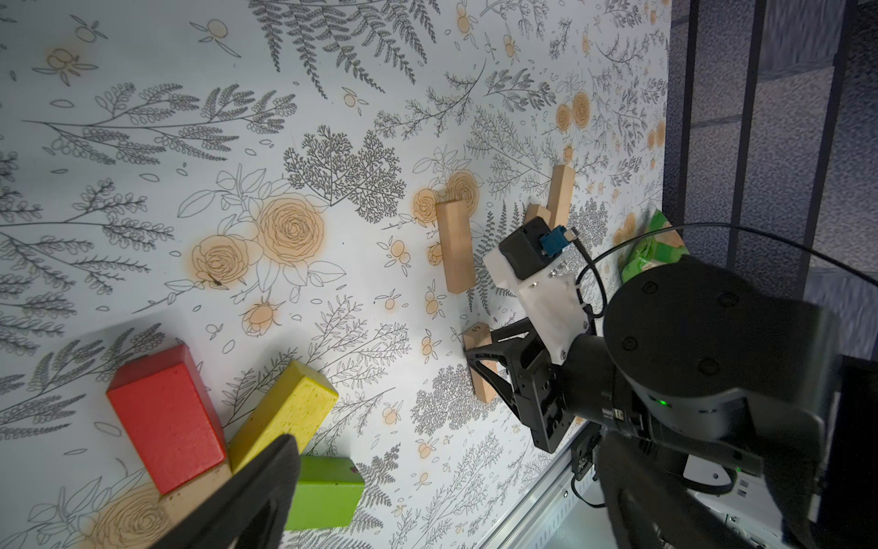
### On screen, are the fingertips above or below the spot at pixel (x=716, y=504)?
In the camera image, the fingertips are above the spot at pixel (x=716, y=504).

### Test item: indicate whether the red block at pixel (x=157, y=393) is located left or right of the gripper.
Looks like left.

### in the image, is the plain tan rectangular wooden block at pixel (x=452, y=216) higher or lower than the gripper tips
In the image, the plain tan rectangular wooden block at pixel (x=452, y=216) appears higher than the gripper tips.

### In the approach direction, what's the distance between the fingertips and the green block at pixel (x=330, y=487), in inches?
Close to 2.4 inches.

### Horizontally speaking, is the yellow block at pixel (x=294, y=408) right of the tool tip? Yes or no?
no

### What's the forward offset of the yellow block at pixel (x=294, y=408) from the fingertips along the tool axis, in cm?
6.8 centimetres more.

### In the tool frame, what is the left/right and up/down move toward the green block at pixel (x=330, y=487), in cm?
The in-plane displacement from the gripper axis to the green block at pixel (x=330, y=487) amounts to 7.5 centimetres to the left and 12.4 centimetres down.

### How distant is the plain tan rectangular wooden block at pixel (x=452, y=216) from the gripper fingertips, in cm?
18.8 centimetres.

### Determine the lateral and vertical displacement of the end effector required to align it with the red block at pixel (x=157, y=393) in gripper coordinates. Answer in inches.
The alignment correction needed for the red block at pixel (x=157, y=393) in the gripper's frame is 5.3 inches to the left and 1.0 inches down.

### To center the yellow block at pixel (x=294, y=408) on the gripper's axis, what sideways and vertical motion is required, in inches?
It's 3.5 inches to the left and 2.5 inches down in the gripper's frame.

